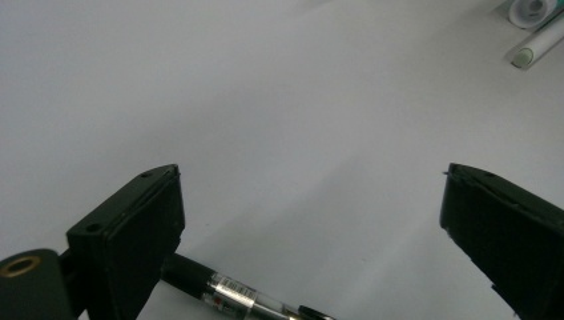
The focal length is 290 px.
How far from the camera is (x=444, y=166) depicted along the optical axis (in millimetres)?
156

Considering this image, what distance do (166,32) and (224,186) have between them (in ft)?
0.41

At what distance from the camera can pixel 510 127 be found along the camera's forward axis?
0.17 m

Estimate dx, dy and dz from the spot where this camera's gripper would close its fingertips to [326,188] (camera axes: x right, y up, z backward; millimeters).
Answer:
(12, -8, -31)

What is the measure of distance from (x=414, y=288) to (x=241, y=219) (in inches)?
3.18

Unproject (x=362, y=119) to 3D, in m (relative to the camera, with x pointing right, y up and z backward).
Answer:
(0.048, 0.023, -0.169)

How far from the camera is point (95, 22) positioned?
197mm

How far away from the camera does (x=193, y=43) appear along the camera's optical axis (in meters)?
0.19

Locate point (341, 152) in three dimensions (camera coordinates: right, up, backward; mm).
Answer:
(33, 4, -156)

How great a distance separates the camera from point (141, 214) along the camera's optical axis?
0.07 m

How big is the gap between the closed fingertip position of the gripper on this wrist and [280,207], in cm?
3.2

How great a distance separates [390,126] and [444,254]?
0.07 metres

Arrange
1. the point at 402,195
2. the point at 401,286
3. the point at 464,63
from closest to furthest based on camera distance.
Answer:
the point at 401,286, the point at 402,195, the point at 464,63

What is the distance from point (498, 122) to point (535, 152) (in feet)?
0.08

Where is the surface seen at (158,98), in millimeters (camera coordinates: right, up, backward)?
(-71, 35, -166)

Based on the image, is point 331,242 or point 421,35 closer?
point 331,242

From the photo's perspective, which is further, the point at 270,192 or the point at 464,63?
the point at 464,63

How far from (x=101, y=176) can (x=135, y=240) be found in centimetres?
9.3

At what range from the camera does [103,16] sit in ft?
0.66

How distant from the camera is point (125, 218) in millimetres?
62

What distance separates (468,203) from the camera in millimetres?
78

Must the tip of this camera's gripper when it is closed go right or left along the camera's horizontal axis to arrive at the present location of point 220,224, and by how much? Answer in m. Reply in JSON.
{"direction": "left", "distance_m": 0.038}

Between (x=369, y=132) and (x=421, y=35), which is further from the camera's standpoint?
(x=421, y=35)

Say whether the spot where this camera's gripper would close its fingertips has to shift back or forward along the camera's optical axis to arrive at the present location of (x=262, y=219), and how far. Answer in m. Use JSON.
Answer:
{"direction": "forward", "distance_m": 0.021}

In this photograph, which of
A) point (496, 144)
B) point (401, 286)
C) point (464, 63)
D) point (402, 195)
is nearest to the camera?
point (401, 286)

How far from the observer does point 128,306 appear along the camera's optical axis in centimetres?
6.2

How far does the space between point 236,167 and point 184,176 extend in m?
0.03
